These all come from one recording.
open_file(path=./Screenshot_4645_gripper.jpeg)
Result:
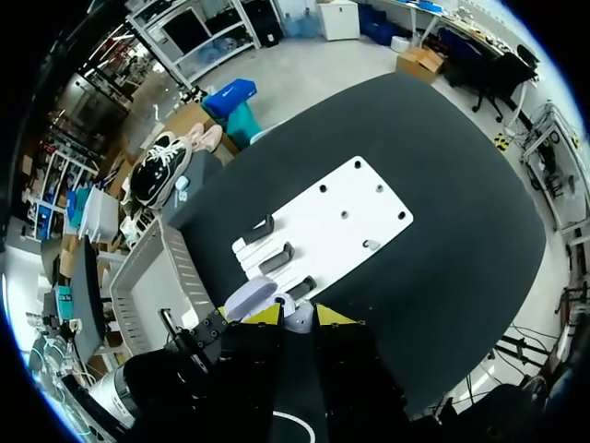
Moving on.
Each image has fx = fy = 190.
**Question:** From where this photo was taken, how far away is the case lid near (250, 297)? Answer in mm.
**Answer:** 131 millimetres

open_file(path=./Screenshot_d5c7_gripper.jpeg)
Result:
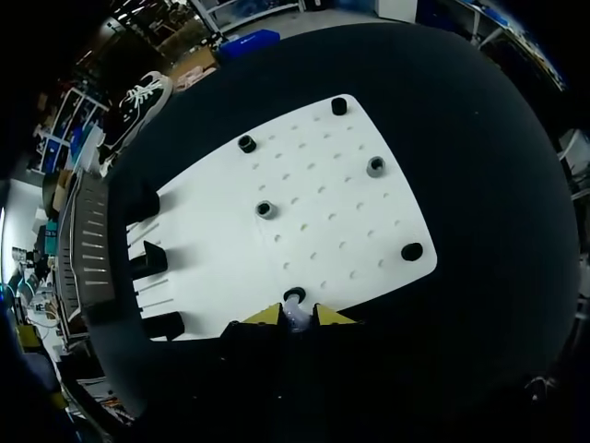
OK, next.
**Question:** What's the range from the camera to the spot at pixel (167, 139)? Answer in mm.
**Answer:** 193 millimetres

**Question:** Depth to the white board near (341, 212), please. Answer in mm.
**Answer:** 126 millimetres

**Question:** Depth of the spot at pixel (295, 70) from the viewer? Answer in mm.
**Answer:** 161 millimetres

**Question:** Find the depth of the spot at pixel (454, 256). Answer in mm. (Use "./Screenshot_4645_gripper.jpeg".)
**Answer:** 269 millimetres

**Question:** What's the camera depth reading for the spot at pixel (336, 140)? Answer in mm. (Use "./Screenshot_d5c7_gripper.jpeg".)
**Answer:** 133 millimetres

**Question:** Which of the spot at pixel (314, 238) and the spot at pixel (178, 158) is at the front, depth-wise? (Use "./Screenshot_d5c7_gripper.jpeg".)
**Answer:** The spot at pixel (314, 238)

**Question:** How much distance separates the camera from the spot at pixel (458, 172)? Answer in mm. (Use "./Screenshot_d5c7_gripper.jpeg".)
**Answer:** 114 millimetres

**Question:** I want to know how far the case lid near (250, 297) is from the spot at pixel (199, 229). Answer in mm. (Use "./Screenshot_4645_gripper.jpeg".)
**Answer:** 328 millimetres

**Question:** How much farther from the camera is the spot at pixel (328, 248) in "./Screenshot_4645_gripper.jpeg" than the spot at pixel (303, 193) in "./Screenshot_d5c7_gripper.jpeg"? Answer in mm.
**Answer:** 183 millimetres

